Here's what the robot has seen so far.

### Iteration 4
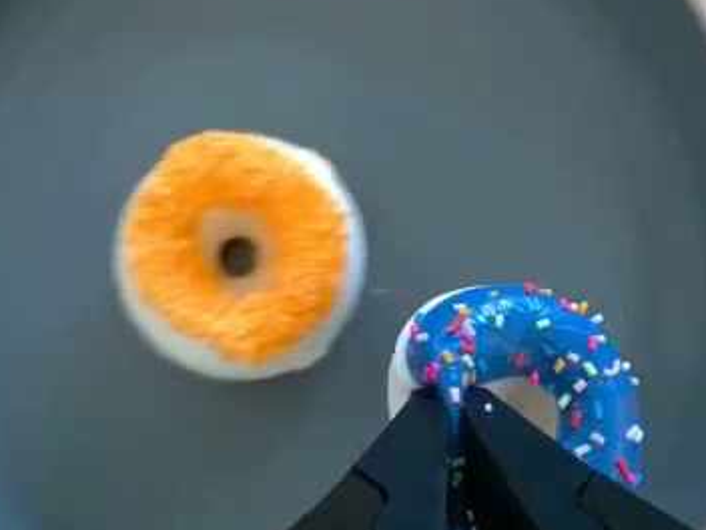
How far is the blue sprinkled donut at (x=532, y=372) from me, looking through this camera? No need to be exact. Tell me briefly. It's about 12 cm away.
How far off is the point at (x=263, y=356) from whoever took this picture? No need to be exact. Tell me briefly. Somewhere near 13 cm.
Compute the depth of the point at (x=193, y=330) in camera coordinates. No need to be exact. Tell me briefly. 13 cm from the camera.
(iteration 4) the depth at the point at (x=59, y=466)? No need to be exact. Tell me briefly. 14 cm, roughly.
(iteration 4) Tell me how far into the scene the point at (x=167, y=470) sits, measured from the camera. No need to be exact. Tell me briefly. Estimated at 15 cm.

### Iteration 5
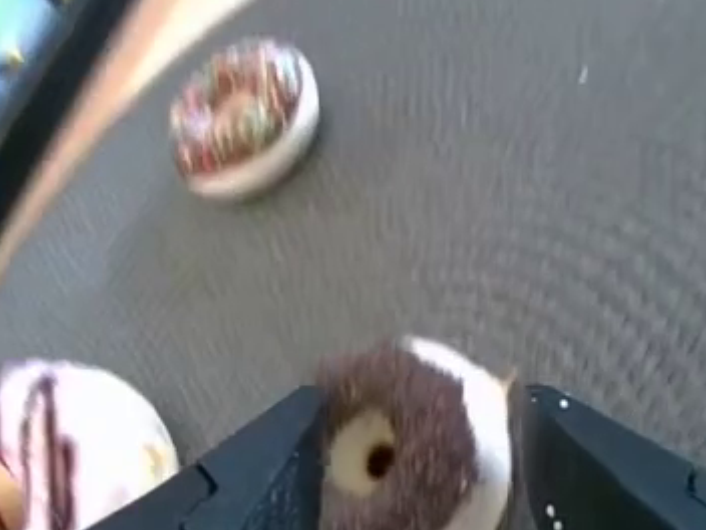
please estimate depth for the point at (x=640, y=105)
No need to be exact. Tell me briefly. Roughly 16 cm.
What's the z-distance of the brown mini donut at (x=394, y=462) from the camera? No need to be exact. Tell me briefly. About 12 cm from the camera.
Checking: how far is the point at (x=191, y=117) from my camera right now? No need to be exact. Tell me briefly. I'd estimate 22 cm.
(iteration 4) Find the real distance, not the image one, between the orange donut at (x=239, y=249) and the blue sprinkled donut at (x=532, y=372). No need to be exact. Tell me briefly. Best guess: 6 cm.
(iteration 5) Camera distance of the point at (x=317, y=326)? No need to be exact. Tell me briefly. The point at (x=317, y=326) sits about 18 cm away.
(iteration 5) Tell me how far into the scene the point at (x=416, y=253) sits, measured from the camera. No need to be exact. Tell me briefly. Approximately 17 cm.
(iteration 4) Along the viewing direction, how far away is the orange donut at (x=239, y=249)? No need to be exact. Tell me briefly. Approximately 14 cm.
